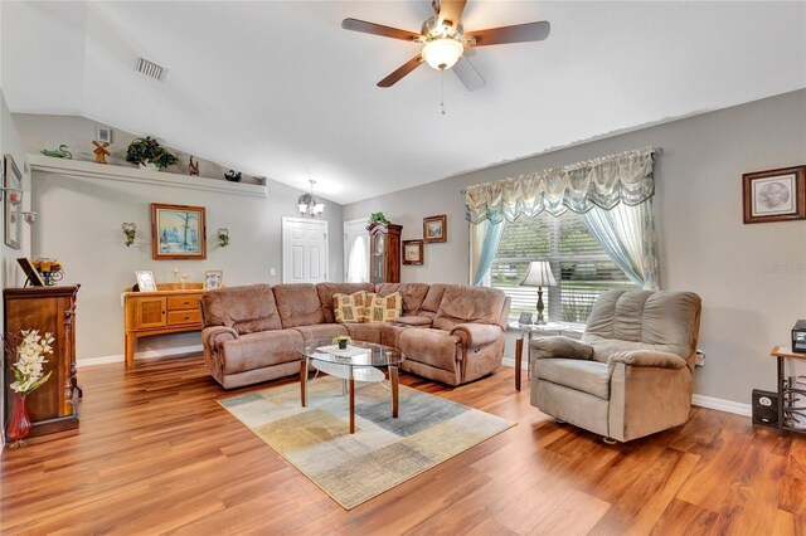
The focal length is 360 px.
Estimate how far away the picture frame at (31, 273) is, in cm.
279.4
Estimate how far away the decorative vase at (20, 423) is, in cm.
247.3
